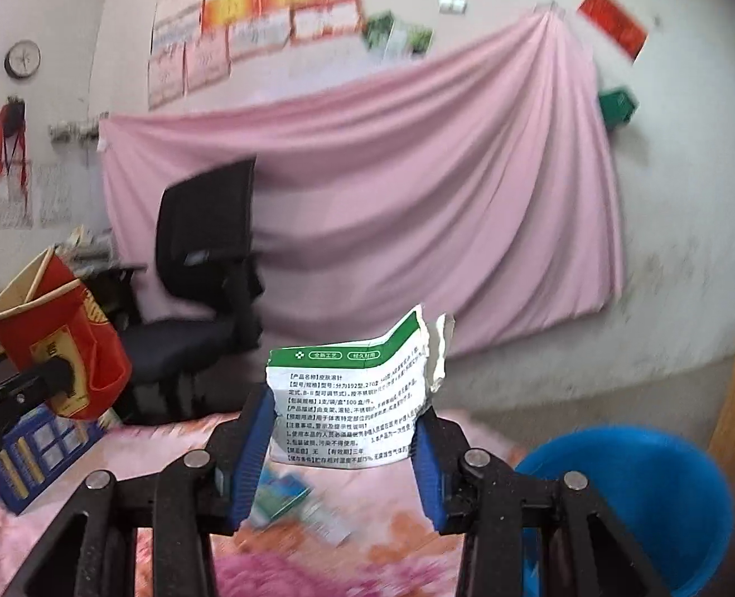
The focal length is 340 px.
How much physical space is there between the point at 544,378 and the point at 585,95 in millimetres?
1058

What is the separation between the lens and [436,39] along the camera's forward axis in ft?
3.127

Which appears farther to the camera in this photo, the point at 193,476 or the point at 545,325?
the point at 545,325

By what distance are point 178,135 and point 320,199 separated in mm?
608

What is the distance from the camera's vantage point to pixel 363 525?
22.2 centimetres

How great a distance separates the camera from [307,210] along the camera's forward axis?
3.518ft

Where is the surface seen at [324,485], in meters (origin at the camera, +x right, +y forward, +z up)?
(-0.037, 0.284, -0.175)

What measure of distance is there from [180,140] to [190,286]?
1.804 feet

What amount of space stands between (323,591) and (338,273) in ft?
3.241

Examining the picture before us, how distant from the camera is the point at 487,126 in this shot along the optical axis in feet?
3.156

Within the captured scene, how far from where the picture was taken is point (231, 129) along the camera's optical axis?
1015mm

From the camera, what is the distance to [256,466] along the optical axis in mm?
82

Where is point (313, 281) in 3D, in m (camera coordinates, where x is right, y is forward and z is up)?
(-0.177, 1.110, 0.057)

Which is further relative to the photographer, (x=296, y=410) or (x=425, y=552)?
(x=425, y=552)

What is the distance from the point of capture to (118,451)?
0.291 meters

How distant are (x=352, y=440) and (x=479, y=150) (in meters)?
1.084

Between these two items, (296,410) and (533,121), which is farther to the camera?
(533,121)

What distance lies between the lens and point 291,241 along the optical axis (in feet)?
3.517

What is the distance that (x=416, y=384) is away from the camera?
99 millimetres

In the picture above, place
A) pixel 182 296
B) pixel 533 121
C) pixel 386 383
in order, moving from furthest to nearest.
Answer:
pixel 182 296, pixel 533 121, pixel 386 383

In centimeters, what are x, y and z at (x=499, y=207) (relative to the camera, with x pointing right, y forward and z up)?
(42.5, 101.2, 29.1)

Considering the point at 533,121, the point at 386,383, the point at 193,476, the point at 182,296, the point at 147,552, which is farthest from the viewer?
the point at 182,296

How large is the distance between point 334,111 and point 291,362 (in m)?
1.078
